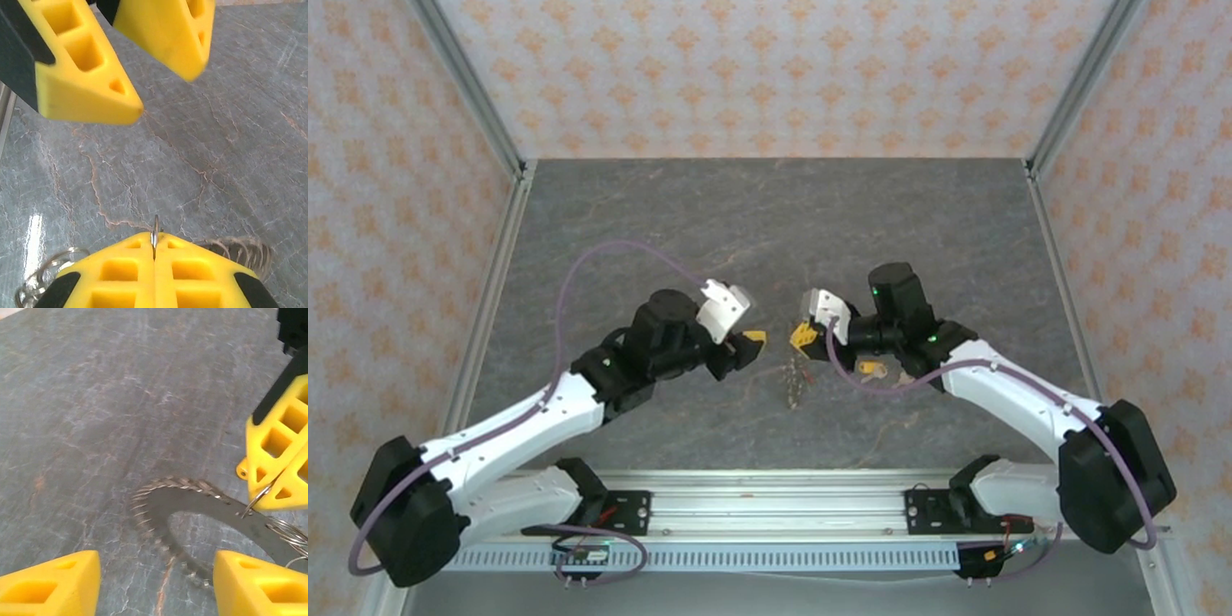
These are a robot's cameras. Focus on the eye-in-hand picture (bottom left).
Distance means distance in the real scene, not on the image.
est. distance the point at column 97, row 401 to the point at column 113, row 430 = 2.4 in
the point at column 113, row 430 depth beyond the point at column 281, row 504 = 9.7 in
true distance the point at column 281, row 504 to the point at column 23, row 398 = 15.0 in
